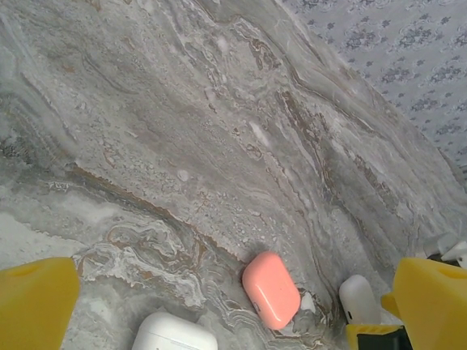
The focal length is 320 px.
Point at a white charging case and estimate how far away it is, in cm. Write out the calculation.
Location: (163, 331)
Edge pixels: (138, 330), (207, 330)
Apparent span = 207 - 138 = 69 px
True span ≈ 4.5 cm
Distance from the camera = focal length × true span / apparent span = 320 × 4.5 / 69 = 20.9 cm
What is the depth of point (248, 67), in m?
0.375
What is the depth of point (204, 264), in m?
0.256
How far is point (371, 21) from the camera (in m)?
0.528
